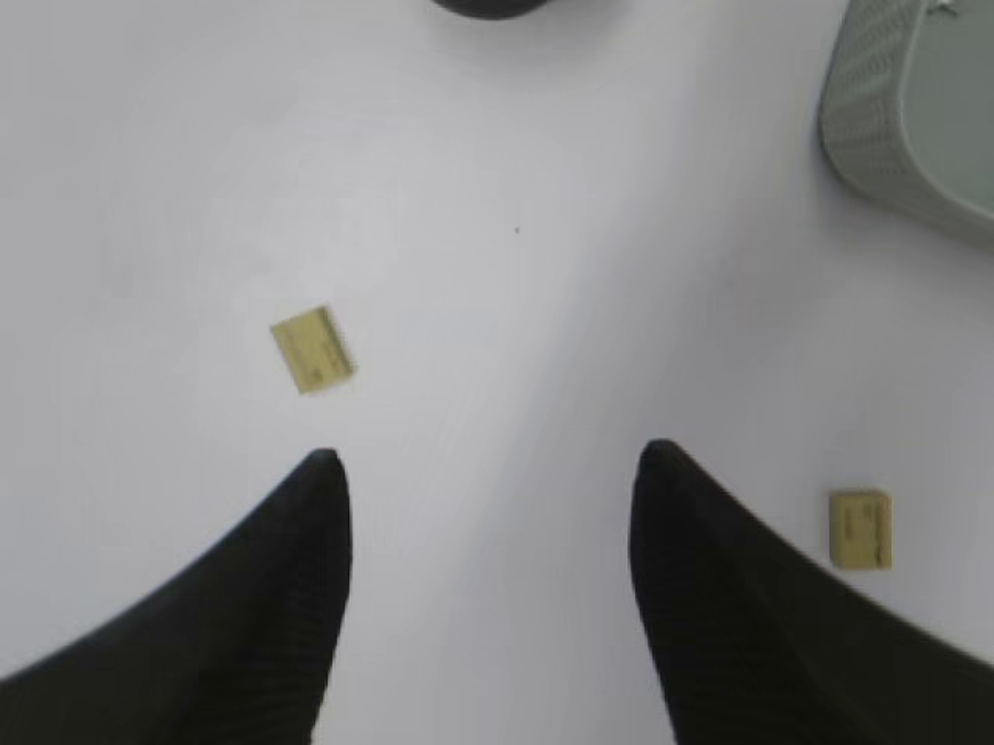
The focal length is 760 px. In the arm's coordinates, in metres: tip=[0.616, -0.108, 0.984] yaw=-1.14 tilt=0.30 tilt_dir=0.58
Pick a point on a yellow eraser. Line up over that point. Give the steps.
Yellow eraser: pixel (316, 356)
Spot straight below the gripper: (505, 341)
Offset right in the picture ~ -0.077 m
Offset up in the picture ~ -0.005 m
Picture right, in the arm's axes = (cos(yaw), sin(yaw)) = (cos(-1.14), sin(-1.14)) = (0.418, -0.909)
Picture up, in the arm's axes = (-sin(yaw), cos(yaw)) = (0.909, 0.418)
Move = offset right * picture right + offset up * picture up = -0.077 * (0.418, -0.909) + (-0.005) * (0.909, 0.418) = (-0.037, 0.068) m
Goal = tip + move = (0.616, -0.108) + (-0.037, 0.068) = (0.579, -0.040) m
Length of the move = sqrt((-0.037)**2 + 0.068**2) = 0.077 m
Lined up before moving (within 0.02 m)? 0.077 >= 0.02, so no
